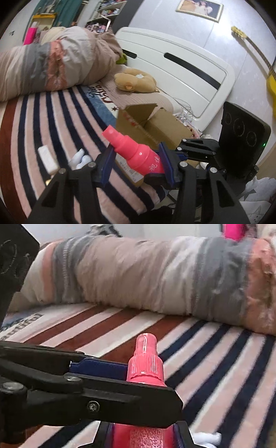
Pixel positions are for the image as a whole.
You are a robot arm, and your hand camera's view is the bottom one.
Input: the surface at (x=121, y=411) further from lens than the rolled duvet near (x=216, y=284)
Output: no
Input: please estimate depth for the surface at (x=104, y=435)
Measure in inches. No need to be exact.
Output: Somewhere near 4 in.
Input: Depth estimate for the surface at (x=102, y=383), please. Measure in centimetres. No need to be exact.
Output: I'd say 9 cm.
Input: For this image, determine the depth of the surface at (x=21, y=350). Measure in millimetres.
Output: Somewhere near 137 mm.
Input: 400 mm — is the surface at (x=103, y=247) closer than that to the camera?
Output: no
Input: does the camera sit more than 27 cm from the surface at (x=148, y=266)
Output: yes
